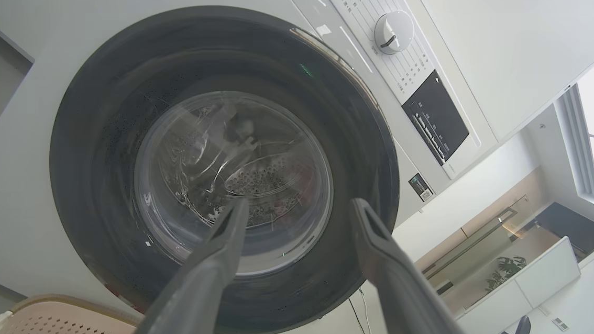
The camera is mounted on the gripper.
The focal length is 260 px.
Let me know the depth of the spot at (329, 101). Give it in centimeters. 32.9 cm
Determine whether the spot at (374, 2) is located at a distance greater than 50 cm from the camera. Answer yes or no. No
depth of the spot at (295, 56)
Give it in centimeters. 30.8 cm
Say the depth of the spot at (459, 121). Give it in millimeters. 401 mm
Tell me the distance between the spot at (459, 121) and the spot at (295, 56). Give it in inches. 11.1 in
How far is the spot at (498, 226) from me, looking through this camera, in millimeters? 3093 mm
